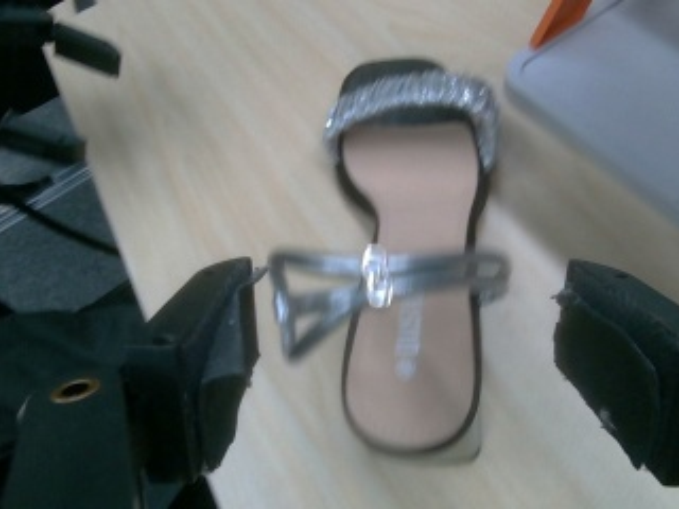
[request] Length of the straight line joining the spot at (270, 96) and the spot at (66, 291)?
(1) 24.6 cm
(2) 90.0 cm
(3) 37.9 cm
(4) 58.4 cm
[reply] (2) 90.0 cm
[request] The spot at (66, 291) nearer to the lens than the spot at (270, 96)?
(1) No
(2) Yes
[reply] (1) No
[request] The spot at (399, 225) and the spot at (287, 147): distance?
(1) 15.2 cm
(2) 10.0 cm
(3) 4.3 cm
(4) 6.6 cm
[reply] (2) 10.0 cm
